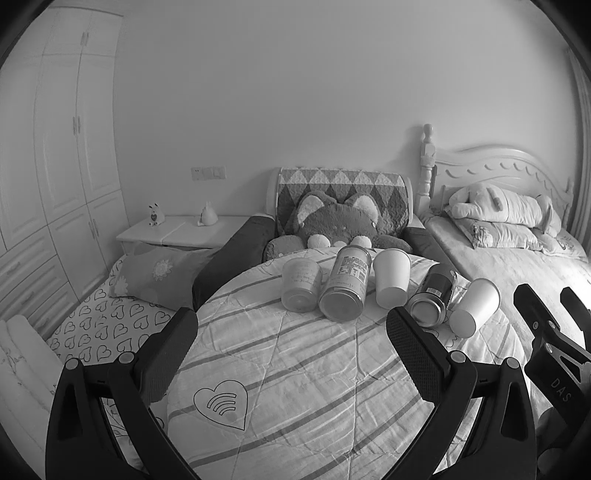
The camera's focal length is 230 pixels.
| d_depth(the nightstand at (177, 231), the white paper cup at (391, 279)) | 95.0cm |
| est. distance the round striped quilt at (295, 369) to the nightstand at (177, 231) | 126.1cm |
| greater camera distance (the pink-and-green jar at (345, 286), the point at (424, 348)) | the pink-and-green jar at (345, 286) |
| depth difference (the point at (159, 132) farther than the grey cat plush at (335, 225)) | 30.9cm |
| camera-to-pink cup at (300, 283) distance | 32.6cm |
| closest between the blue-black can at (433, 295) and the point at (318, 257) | the blue-black can at (433, 295) |
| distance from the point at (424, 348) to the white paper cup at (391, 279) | 27.3cm |
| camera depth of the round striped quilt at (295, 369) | 24.5cm |
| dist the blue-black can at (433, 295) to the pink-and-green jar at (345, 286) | 13.1cm |
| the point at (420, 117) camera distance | 96.3cm |
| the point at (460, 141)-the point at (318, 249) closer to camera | the point at (318, 249) |
